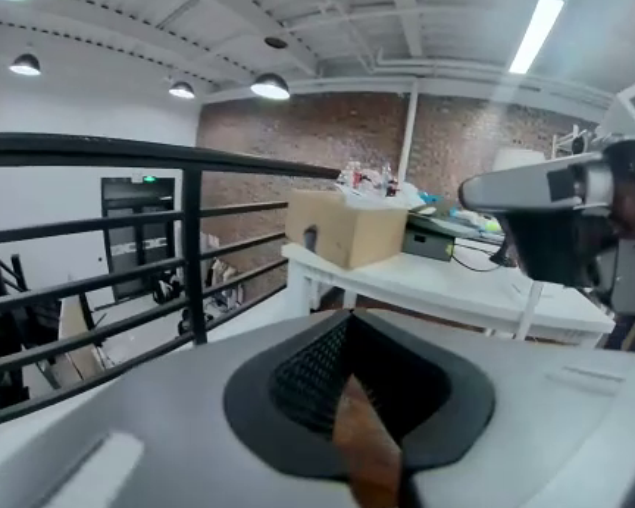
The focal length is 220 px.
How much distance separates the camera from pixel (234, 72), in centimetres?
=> 369.5 cm.
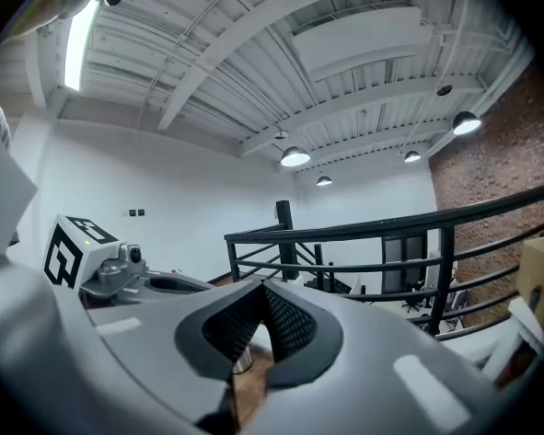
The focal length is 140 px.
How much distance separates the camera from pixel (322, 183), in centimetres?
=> 449.2 cm.
